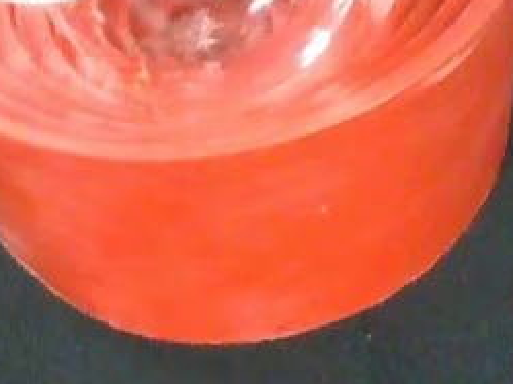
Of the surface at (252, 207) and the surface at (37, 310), the surface at (37, 310) is lower.
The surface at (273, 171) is 0.04 m above the work surface.
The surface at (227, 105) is 0.03 m above the work surface.
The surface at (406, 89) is 0.05 m above the work surface.
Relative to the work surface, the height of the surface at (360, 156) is 0.04 m.
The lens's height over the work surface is 0.17 m.
